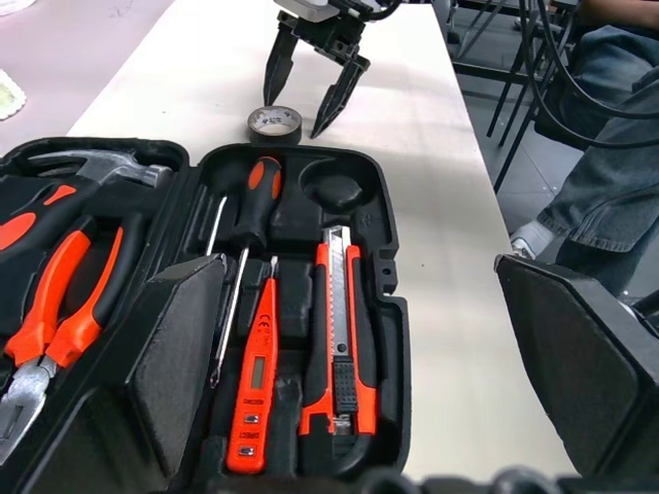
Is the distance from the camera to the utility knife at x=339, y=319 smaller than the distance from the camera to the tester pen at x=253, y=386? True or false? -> false
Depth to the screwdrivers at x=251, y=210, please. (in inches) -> ~10.9 inches
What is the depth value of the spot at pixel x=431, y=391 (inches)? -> ~8.8 inches
